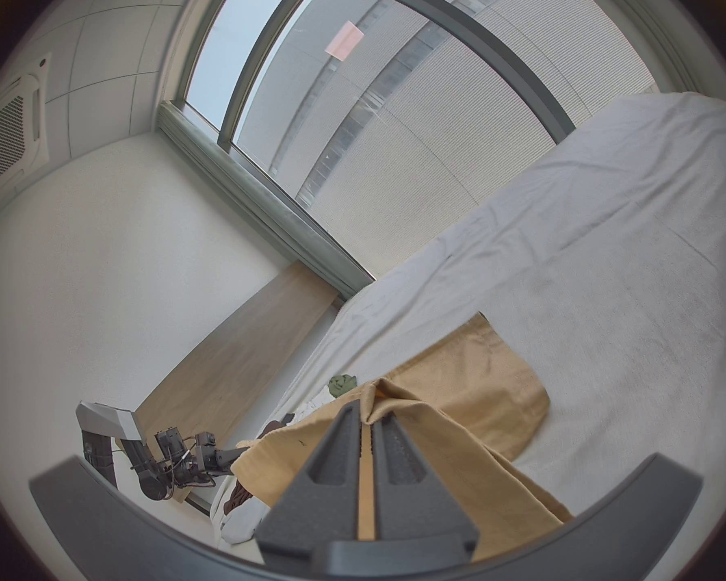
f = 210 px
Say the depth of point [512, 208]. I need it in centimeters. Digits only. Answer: 53
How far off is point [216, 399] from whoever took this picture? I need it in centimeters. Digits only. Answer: 78
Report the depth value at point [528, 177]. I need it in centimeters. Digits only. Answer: 58
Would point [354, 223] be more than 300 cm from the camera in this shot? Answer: No
